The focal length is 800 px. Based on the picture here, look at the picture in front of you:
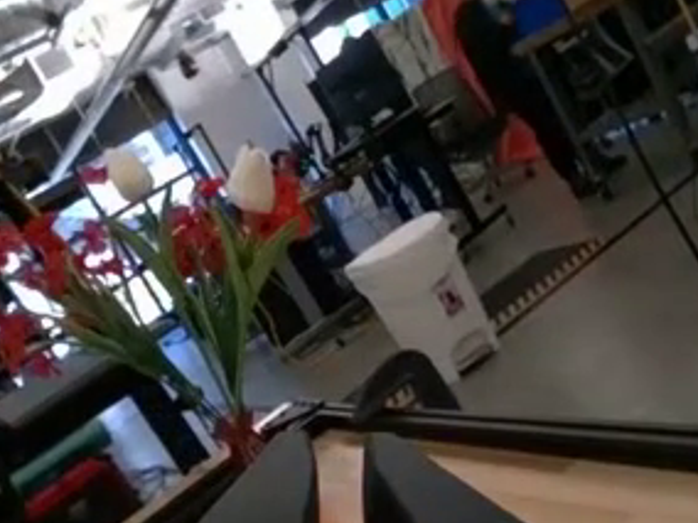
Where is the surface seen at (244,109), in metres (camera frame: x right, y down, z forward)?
(-0.697, -0.990, 5.309)

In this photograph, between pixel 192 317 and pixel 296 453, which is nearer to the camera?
pixel 296 453

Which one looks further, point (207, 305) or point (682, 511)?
point (207, 305)

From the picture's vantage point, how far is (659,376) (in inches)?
96.68

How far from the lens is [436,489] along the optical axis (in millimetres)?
86

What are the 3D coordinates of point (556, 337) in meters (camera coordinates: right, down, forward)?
(0.785, 0.298, 3.153)

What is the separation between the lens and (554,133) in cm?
440.9

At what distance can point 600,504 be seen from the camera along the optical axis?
0.469 metres

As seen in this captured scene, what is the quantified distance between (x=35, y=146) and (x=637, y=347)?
4.027 meters

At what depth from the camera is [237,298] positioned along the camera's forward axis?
0.606 meters

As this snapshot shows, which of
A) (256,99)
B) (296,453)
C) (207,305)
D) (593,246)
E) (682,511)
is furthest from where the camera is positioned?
(256,99)

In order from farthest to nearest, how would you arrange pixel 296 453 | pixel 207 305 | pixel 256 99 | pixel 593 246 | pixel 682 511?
1. pixel 256 99
2. pixel 593 246
3. pixel 207 305
4. pixel 682 511
5. pixel 296 453

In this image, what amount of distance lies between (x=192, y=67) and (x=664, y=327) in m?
3.581

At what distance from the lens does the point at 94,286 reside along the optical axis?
25.94 inches

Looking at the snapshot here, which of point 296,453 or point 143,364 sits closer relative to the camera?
point 296,453

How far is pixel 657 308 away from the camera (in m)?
2.946

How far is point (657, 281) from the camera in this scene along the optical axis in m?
3.166

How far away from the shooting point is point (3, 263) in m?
0.659

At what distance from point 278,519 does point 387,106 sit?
478.6 cm

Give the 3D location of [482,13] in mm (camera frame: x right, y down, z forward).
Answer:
(657, -1240, 4234)

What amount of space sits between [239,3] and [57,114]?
139.1 centimetres

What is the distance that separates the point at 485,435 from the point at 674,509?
188 mm

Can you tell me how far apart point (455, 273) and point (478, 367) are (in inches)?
15.64
